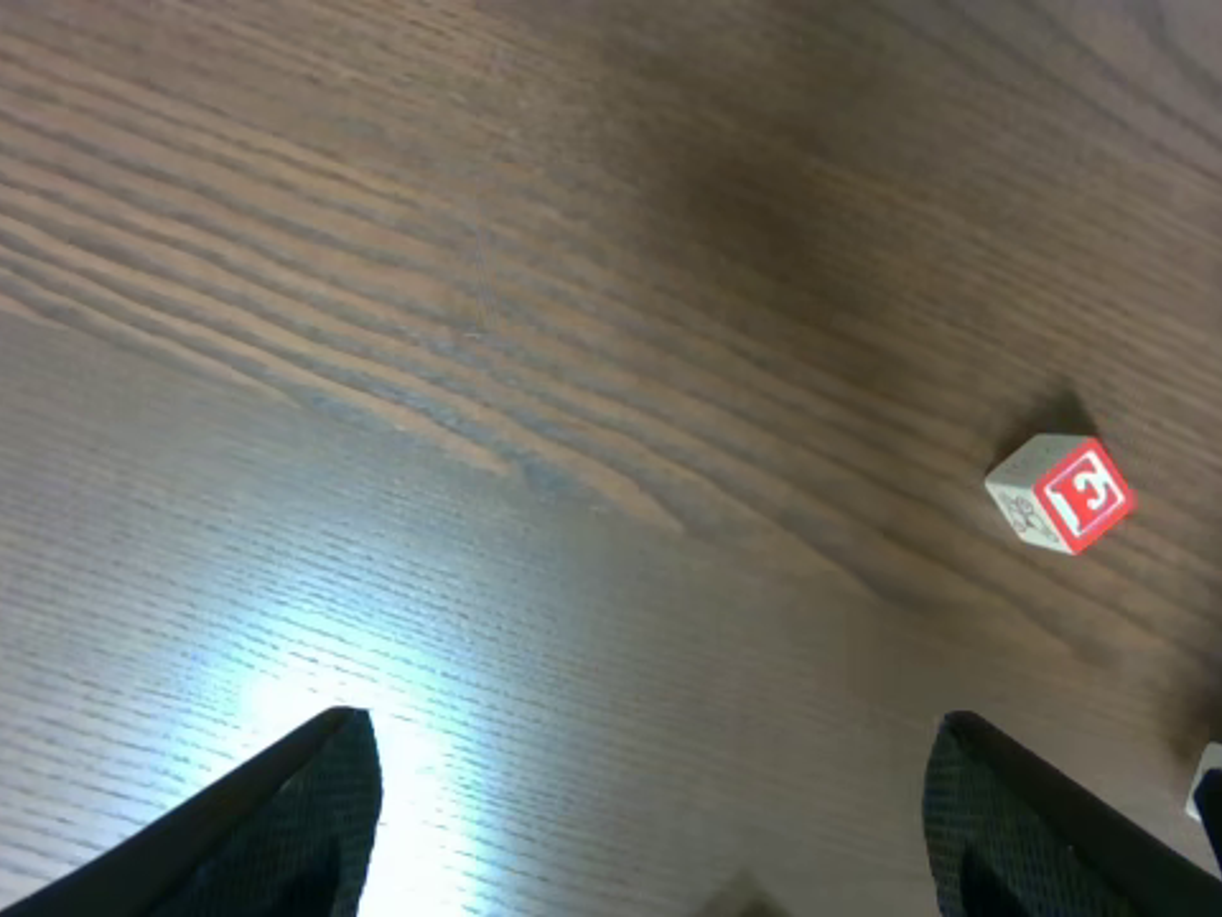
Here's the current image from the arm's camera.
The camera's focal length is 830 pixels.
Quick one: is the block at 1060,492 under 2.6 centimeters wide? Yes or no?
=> no
